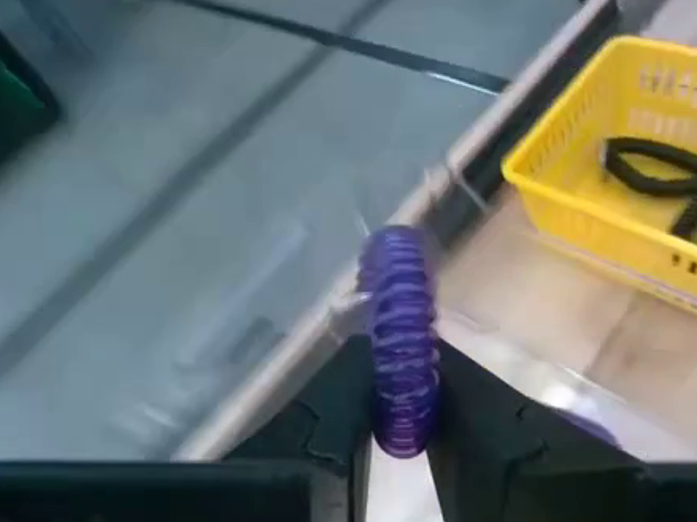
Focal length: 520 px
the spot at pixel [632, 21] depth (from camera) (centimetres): 35
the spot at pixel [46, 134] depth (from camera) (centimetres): 246
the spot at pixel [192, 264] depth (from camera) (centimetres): 166
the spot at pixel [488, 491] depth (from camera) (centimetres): 7
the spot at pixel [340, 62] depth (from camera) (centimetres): 203
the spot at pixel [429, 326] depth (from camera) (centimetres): 9
